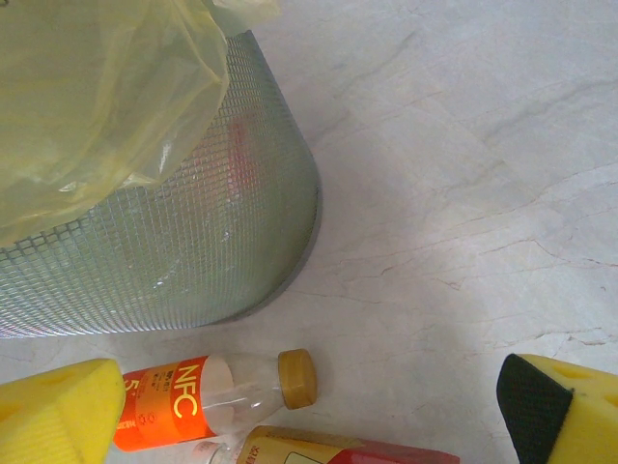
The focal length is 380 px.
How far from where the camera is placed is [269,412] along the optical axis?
287 mm

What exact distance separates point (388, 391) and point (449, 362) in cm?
4.9

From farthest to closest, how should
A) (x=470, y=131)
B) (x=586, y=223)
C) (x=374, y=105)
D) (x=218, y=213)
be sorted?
(x=374, y=105), (x=470, y=131), (x=586, y=223), (x=218, y=213)

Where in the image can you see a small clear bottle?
(217, 391)

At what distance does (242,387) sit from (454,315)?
0.166 m

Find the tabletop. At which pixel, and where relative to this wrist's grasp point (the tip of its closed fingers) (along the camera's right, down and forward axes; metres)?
[463, 193], offset (0.124, -0.066, 0.206)

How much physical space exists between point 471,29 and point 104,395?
383mm

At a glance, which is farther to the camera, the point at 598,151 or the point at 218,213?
the point at 598,151

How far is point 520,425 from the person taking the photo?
8.5 centimetres

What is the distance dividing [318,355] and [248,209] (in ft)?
0.504

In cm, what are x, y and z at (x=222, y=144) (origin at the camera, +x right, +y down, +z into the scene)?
(-3.6, -3.9, 16.5)

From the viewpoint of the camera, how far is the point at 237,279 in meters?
0.234

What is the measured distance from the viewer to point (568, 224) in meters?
0.270

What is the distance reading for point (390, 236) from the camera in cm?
30.8

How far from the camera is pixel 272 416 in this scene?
11.82 inches

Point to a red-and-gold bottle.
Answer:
(328, 452)

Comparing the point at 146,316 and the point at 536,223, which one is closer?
the point at 146,316

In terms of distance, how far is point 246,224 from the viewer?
205mm

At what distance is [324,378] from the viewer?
0.295m

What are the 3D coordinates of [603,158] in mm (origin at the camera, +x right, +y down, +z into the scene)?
(219, -55, 274)
